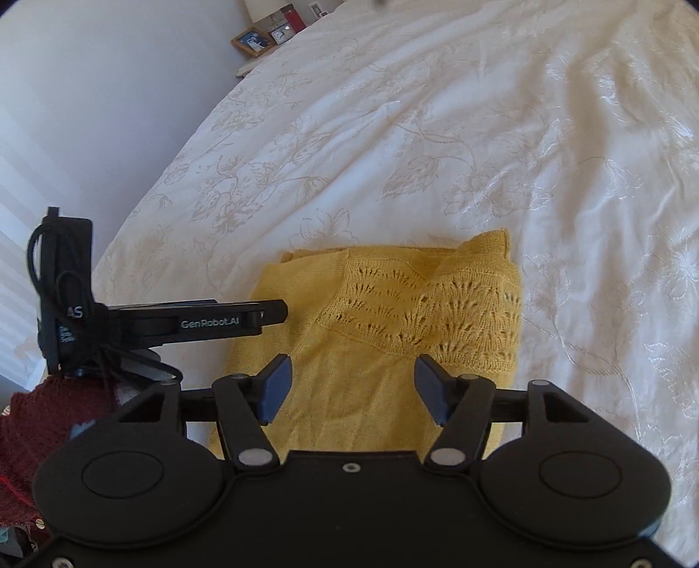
Point (246, 278) is how far from the camera? Round it. Answer: ~13 in
what is distance of point (176, 395) to the camera
Round it. Answer: ~3 in
So how far away from us is point (468, 66) in this picture? Round it. Answer: ~15 in
What's the camera depth reading for point (472, 221)? Round it. Answer: ~10 in
Has point (98, 259) got more than 80 in of space between it and the camera? Answer: no
Give me the range from the camera to point (383, 233). Round it. Answer: ~11 in
